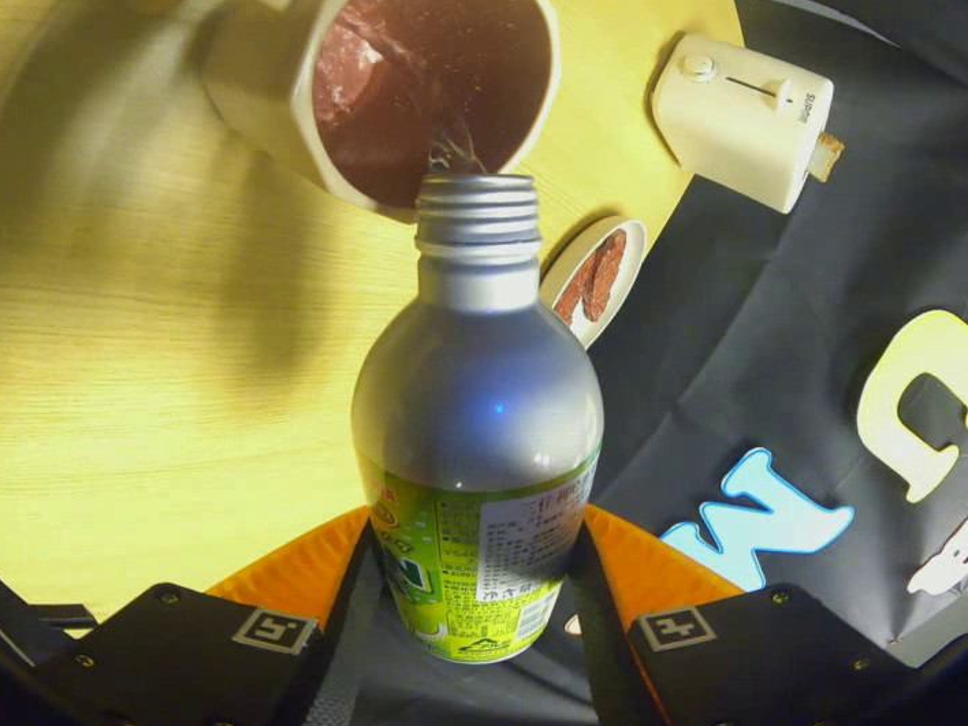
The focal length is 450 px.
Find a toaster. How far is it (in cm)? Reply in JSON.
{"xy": [741, 119], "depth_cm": 29.2}
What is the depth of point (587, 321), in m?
0.540
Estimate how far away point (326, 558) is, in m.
0.105
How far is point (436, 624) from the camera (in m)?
0.117
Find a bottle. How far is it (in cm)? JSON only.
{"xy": [476, 424], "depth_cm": 8.5}
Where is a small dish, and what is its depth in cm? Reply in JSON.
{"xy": [595, 278], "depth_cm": 48.0}
